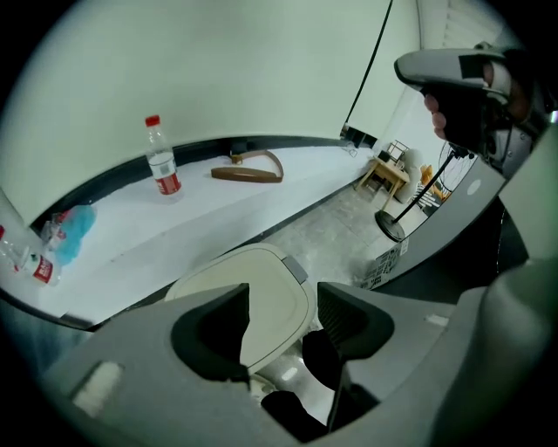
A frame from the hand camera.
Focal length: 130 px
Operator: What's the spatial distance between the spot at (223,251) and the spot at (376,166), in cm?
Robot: 165.8
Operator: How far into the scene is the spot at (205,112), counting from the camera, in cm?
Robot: 29.5
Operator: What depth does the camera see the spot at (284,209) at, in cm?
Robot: 65.3
